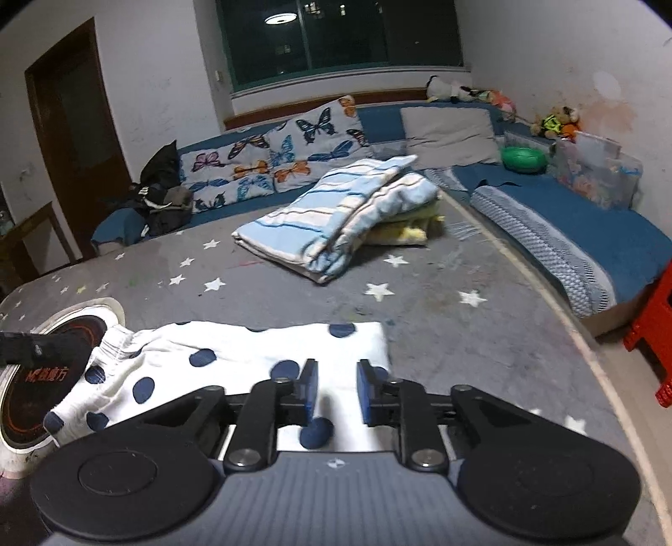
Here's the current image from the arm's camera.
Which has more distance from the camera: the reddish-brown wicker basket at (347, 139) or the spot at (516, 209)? I can't find the reddish-brown wicker basket in this picture.
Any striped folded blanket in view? Yep
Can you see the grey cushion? Yep
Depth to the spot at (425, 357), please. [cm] Estimated at 22.7cm.
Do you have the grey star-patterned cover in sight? Yep
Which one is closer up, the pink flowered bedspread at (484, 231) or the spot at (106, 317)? This photo doesn't show any pink flowered bedspread.
